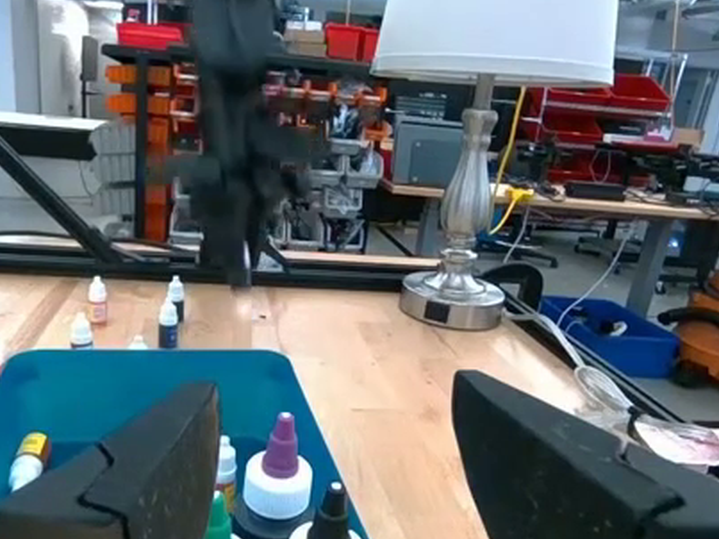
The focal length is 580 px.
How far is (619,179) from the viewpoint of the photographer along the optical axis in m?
3.156

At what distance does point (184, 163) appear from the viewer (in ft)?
1.388

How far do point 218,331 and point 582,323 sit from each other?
96.25 inches

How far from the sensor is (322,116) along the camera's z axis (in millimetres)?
2251

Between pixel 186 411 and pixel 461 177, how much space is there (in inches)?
26.31

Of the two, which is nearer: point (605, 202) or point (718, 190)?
point (605, 202)

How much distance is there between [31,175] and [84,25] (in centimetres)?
432.2

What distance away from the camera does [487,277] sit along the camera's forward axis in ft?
2.689

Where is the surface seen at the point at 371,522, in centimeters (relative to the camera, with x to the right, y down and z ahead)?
(0.7, 15.5, 35.3)

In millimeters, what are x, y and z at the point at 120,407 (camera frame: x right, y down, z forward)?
(-166, 96, 380)

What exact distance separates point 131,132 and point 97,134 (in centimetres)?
22.9

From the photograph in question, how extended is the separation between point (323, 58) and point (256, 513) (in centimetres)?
211.3

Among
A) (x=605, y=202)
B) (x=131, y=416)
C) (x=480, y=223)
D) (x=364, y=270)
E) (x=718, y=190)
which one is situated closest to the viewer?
(x=131, y=416)

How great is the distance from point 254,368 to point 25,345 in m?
0.261

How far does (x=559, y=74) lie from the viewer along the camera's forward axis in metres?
0.573

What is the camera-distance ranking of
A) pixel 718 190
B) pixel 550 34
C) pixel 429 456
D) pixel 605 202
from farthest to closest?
1. pixel 718 190
2. pixel 605 202
3. pixel 550 34
4. pixel 429 456

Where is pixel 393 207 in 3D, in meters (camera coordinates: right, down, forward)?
(0.133, -0.259, 2.510)

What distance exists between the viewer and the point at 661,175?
3096 mm

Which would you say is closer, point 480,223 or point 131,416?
point 131,416

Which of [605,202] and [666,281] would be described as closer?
[605,202]

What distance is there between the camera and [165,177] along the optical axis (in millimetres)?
422

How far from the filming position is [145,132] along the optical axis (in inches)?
100.94

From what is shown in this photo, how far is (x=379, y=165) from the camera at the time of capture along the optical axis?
230.8 centimetres
